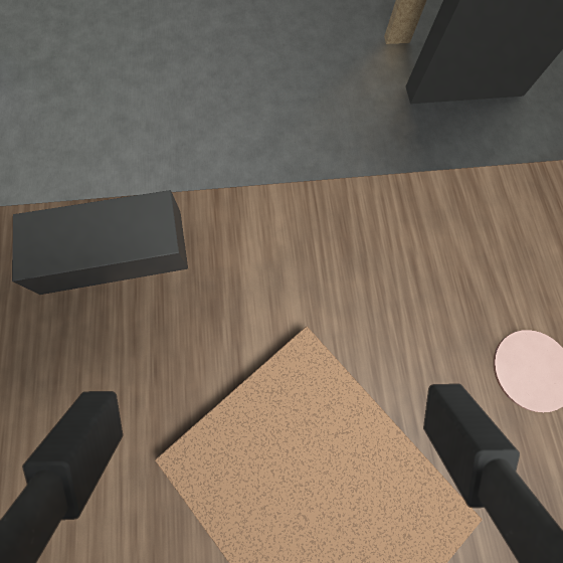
At what distance from the camera does the box at x=98, y=242 appear? Reply in plain English.
Answer: From the look of it, the box at x=98, y=242 is 15.0 inches from the camera.
Please give the horizontal and the vertical move that line up the jaws with the box at x=313, y=472. Reply in plain English.
Answer: The gripper is lined up with the box at x=313, y=472 once it moves 1.4 inches right and 8.4 inches down.
Q: lateral offset of pixel x=442, y=301 from the end effector's fingertips. Reply in plain English.
Answer: The lateral offset of pixel x=442, y=301 from the gripper fingertips is 7.6 inches right.
Looking at this frame, how far are the fingertips from the coaster at x=530, y=370? Reply in plain English.
Answer: The coaster at x=530, y=370 lies roughly 16.3 inches from the fingertips.
How do I get my jaws over to pixel x=251, y=202? Need all three directions. Reply in plain English.
Answer: Expressed in the hand's own frame, the displacement to pixel x=251, y=202 is 0.9 inches left, 0.6 inches up and 15.1 inches forward.
Which way to the box at x=98, y=242 from the tool tip, left or right? Reply in plain English.
Answer: To grasp the box at x=98, y=242, the jaws have to slide left.
Please report the distance between the fingertips and pixel x=87, y=226. Reply in plain English.
Answer: The straight-line distance between the gripper tips and pixel x=87, y=226 is 14.3 inches.
